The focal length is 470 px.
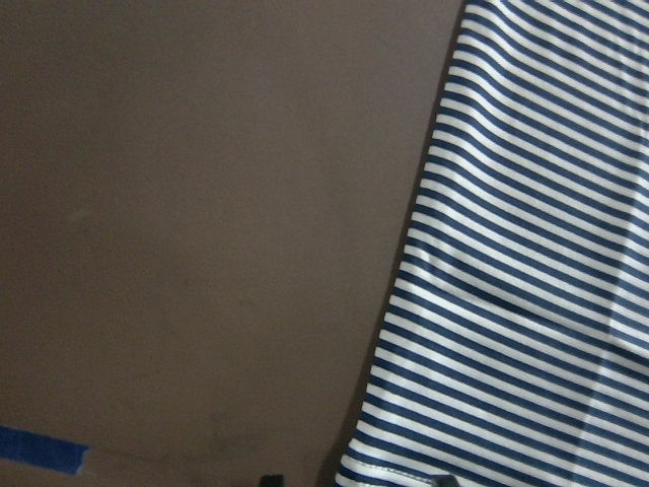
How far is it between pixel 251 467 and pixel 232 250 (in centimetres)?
7.9

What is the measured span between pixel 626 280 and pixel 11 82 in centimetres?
25.2

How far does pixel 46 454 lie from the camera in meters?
0.161

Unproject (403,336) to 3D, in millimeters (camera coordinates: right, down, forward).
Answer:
(30, 34, 180)

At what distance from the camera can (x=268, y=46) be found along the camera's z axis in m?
0.178

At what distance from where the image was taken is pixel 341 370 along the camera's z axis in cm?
17.6

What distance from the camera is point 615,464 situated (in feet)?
0.629

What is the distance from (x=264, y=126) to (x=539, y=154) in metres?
0.114

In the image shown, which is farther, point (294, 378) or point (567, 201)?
point (567, 201)

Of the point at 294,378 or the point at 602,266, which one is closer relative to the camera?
the point at 294,378

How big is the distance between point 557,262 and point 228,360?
13.7 cm

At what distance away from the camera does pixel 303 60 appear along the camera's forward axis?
179 mm

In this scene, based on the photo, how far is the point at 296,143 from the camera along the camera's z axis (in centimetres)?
17.7

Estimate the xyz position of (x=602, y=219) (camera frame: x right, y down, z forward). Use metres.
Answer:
(0.118, -0.011, 0.199)

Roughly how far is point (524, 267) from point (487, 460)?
0.252 ft

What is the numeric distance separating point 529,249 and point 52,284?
18.1 cm

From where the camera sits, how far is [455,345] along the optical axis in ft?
0.602

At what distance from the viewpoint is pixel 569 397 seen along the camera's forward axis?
190 mm

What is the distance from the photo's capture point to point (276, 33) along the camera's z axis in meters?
0.178

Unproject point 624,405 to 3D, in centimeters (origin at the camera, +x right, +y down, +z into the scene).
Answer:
(12.4, 6.6, 19.4)

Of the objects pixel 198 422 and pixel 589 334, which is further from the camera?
pixel 589 334
